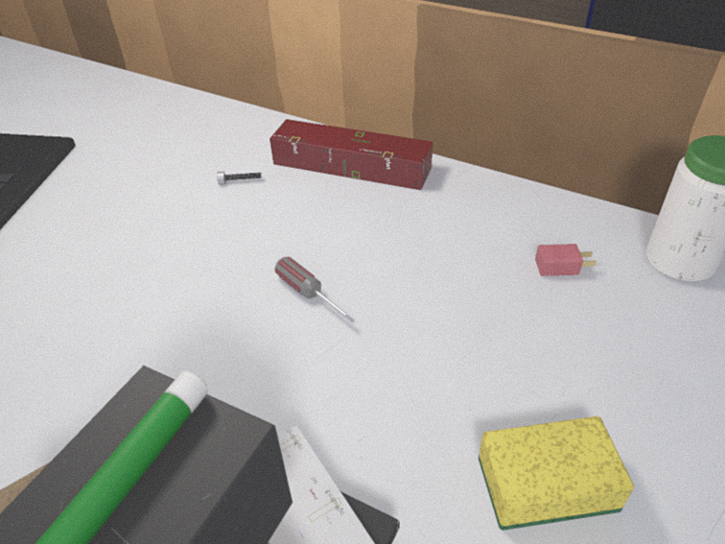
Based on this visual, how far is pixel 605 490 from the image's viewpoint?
0.395 meters

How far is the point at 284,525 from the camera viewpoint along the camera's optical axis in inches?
14.65

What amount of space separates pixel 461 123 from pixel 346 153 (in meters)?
0.209

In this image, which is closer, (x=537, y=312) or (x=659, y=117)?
(x=537, y=312)

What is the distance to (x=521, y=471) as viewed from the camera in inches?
15.96

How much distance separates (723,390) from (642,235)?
0.192 metres

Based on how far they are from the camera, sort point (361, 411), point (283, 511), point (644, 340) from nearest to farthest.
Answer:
point (283, 511) < point (361, 411) < point (644, 340)

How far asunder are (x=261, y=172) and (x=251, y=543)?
49.6 cm

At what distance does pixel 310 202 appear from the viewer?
686 millimetres

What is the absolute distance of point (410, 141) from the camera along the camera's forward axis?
70.3 centimetres

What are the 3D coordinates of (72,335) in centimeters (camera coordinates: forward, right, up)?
(55.3, -25.9, -5.7)

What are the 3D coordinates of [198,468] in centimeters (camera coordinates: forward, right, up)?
(25.5, -6.8, -8.1)

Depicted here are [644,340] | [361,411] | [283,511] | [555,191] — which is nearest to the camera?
[283,511]

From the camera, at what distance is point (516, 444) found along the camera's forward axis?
1.378 ft

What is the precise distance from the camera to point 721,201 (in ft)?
1.670

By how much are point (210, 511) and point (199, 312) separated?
344 mm

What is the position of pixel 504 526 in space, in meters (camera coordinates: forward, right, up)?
(0.409, 0.095, -0.169)

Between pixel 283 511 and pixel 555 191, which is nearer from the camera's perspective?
pixel 283 511

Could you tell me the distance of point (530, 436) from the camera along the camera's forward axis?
424 mm

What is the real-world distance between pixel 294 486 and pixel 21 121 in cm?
70.3

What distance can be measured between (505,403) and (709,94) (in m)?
0.419

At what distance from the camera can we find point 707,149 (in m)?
0.517
